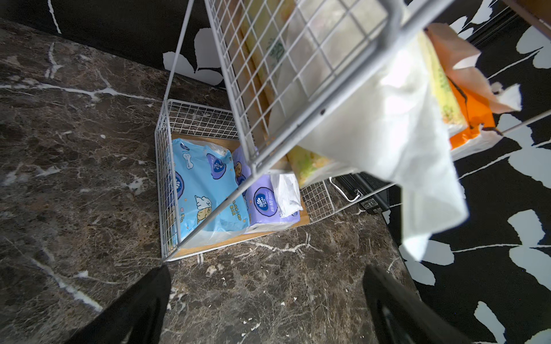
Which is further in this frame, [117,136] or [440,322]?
[117,136]

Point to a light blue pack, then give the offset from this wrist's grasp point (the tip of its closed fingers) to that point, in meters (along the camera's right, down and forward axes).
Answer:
(206, 190), offset (-0.090, -0.019, 0.174)

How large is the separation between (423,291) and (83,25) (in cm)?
108.4

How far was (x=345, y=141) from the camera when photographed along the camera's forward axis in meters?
0.066

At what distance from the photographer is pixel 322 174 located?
0.310 feet

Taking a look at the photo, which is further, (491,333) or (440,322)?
(491,333)

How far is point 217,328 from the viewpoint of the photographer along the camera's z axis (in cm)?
26.0

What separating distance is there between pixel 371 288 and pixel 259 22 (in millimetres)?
140

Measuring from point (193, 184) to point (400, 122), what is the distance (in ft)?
0.839

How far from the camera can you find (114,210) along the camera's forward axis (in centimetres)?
25.3

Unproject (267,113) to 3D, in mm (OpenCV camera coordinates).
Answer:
(-2, -25, 99)

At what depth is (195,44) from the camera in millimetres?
412

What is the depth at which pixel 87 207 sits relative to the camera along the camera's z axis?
23.8 centimetres

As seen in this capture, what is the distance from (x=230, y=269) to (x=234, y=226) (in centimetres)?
8.0

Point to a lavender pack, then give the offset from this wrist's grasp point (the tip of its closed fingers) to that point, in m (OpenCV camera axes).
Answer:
[263,202], offset (-0.012, 0.002, 0.207)

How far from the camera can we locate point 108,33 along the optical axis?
354 mm

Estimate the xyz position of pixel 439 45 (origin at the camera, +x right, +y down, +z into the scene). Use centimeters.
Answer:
(18.7, -12.6, 21.3)

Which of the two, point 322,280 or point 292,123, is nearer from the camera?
point 292,123

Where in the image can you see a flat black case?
(367, 190)

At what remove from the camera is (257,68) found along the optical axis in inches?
4.03
